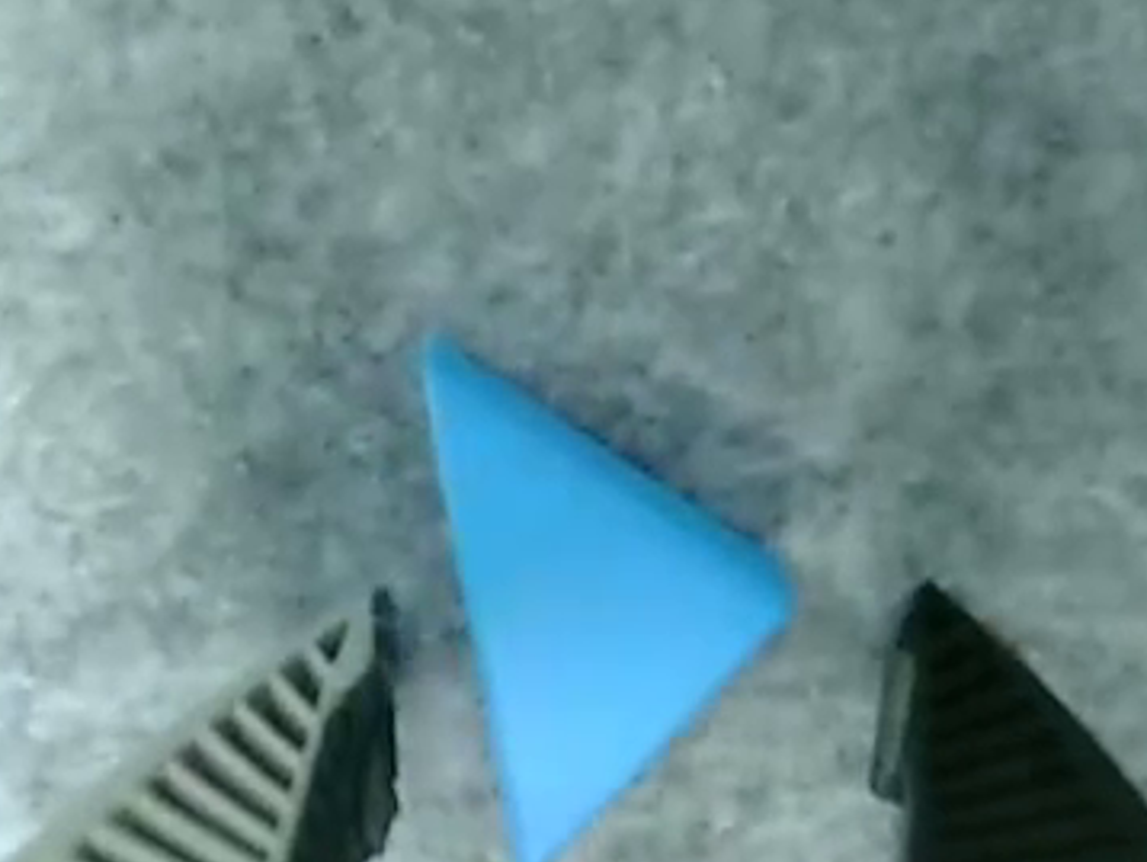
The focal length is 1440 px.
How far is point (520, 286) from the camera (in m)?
0.10
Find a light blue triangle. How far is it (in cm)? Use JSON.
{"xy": [597, 591], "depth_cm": 10.9}
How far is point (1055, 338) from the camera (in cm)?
10.7
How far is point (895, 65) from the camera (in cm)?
9.8
